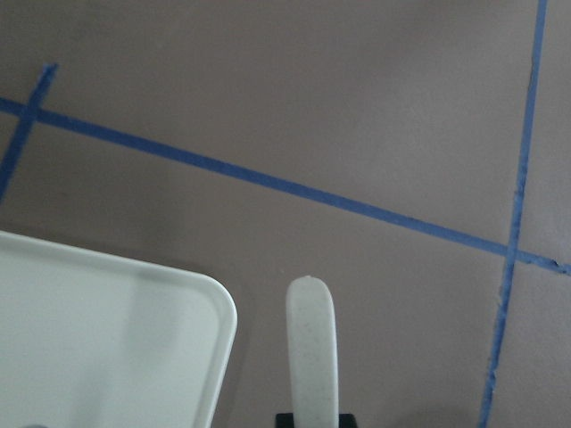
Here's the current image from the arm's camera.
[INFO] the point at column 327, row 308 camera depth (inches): 6.1
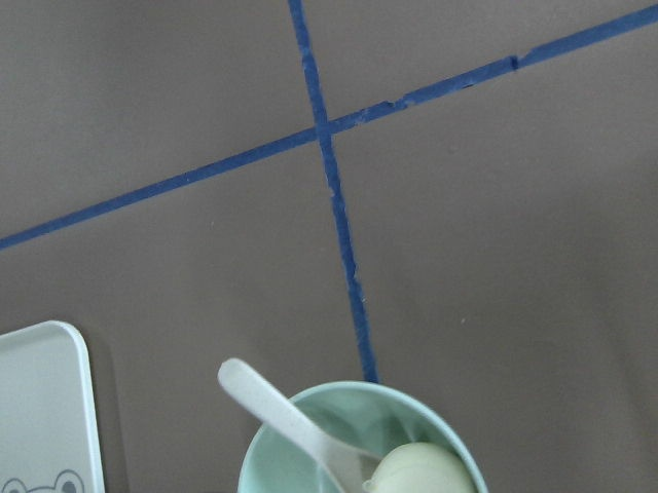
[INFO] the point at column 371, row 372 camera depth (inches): 11.9
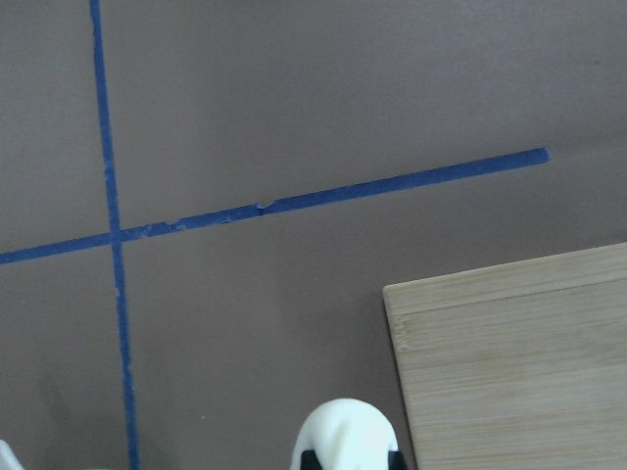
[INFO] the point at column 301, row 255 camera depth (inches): 12.9
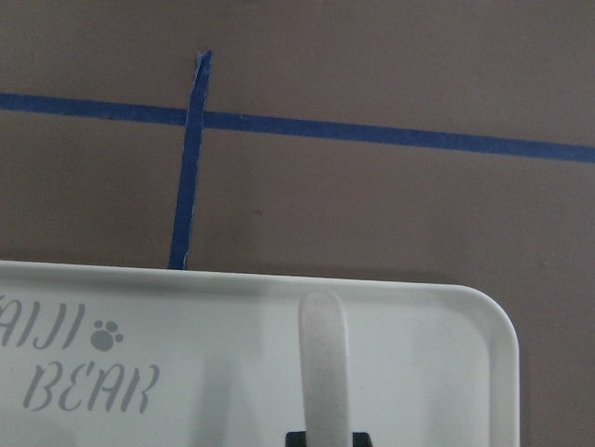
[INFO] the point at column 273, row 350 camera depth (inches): 8.9
